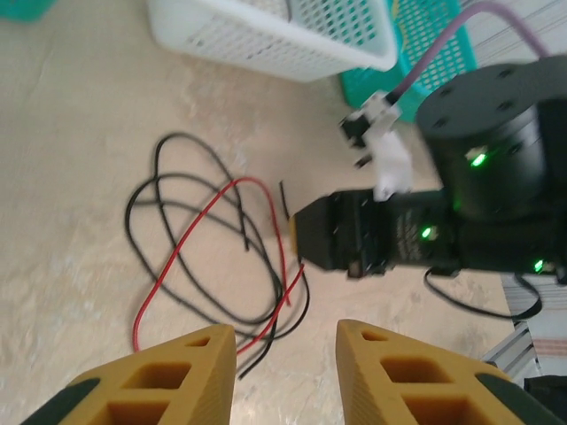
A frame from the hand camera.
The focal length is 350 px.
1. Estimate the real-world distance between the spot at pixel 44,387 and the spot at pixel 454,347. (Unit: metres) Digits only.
0.498
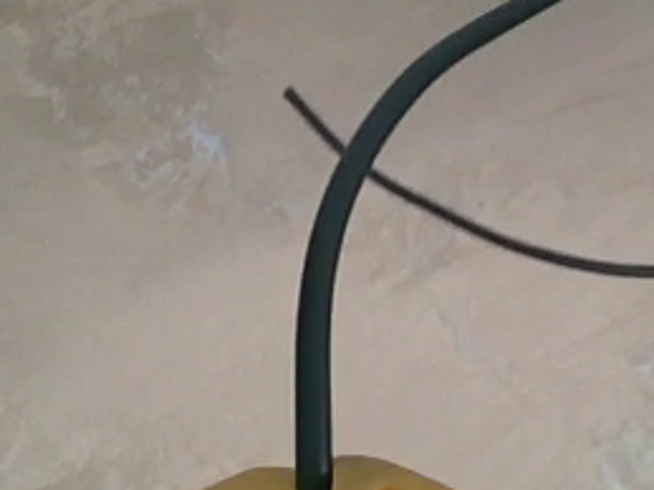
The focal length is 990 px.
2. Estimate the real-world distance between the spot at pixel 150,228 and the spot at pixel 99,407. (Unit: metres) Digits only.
0.072
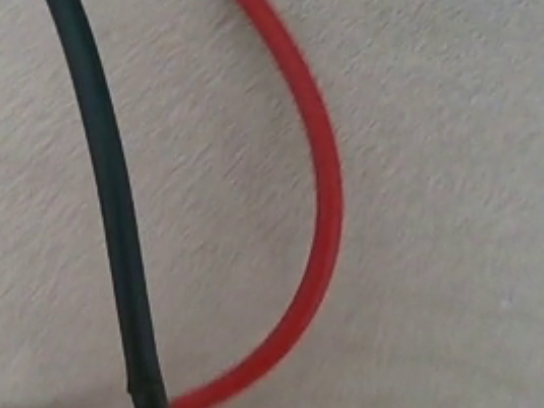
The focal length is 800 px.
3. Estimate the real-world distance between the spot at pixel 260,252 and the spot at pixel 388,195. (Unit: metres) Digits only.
0.018
